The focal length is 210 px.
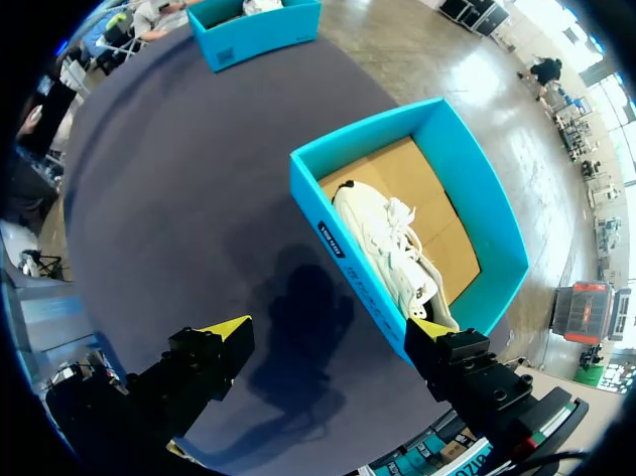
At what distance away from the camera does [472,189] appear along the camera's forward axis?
1.059 feet

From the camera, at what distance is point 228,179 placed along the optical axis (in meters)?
0.350

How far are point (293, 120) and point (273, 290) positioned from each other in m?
0.324

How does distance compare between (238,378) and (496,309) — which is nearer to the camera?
(496,309)

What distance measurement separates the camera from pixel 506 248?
295 millimetres

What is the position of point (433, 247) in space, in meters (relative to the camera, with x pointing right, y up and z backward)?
(0.229, -0.017, -0.376)

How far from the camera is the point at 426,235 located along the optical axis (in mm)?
377

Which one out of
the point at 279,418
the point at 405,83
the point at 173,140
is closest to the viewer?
the point at 279,418

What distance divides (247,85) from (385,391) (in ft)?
2.419

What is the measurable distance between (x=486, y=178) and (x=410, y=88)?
1709mm

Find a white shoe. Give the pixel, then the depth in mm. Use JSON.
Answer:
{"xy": [392, 243], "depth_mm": 271}

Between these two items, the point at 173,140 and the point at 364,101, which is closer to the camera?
the point at 173,140

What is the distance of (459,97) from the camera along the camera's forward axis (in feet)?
4.797

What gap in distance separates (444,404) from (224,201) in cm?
70.1

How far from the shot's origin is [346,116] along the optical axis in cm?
38.9

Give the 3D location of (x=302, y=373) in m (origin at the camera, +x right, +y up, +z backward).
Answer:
(-0.031, -0.247, -0.329)

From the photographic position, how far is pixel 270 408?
12.31 inches

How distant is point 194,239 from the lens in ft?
1.090
